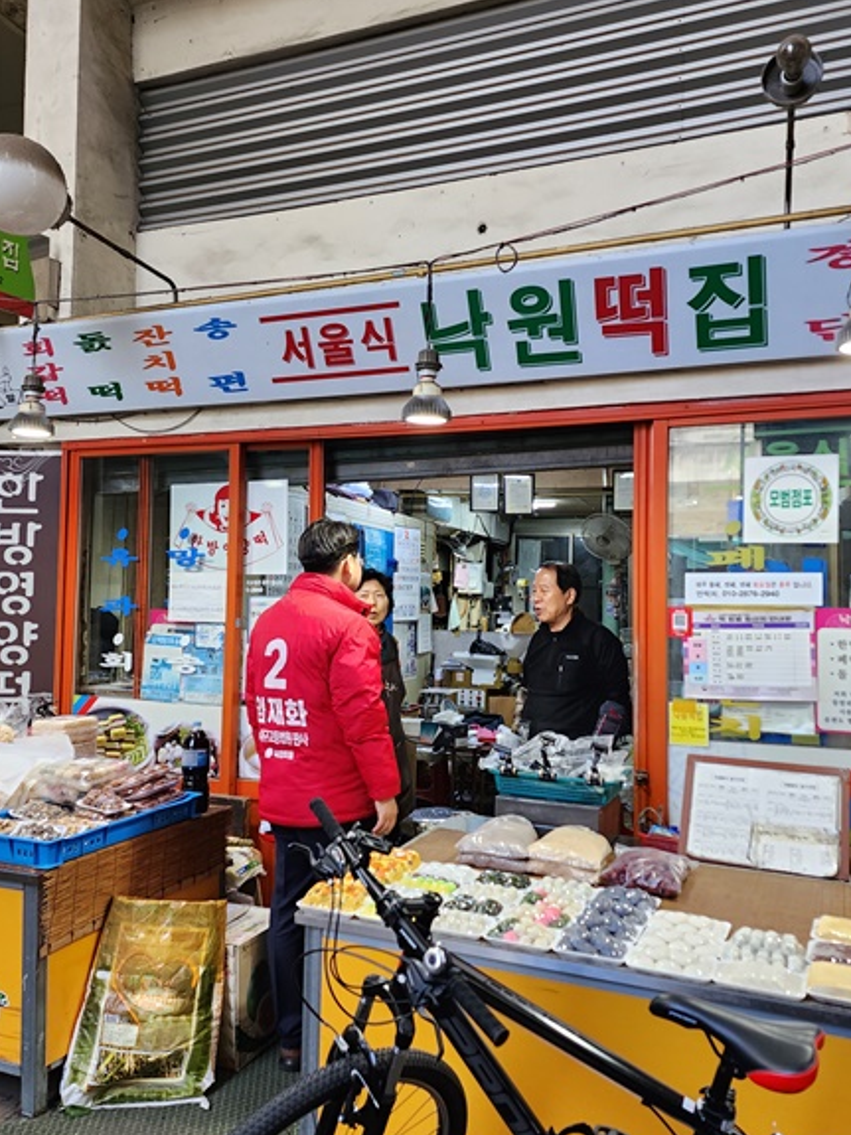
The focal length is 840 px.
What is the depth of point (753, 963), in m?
2.47
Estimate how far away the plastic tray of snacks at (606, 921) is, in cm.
270.9
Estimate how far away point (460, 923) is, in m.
2.76
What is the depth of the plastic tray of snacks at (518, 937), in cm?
267.2
